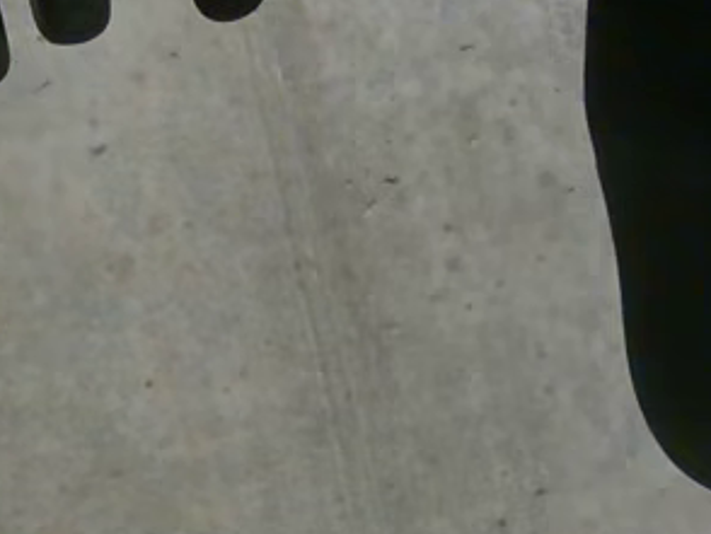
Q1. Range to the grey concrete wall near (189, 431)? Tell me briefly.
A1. It's 66.4 centimetres away.

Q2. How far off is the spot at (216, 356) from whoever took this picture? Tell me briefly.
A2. Looks like 67.7 centimetres.

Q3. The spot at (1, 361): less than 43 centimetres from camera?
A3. no

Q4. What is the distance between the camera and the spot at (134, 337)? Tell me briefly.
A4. Roughly 66.1 centimetres.

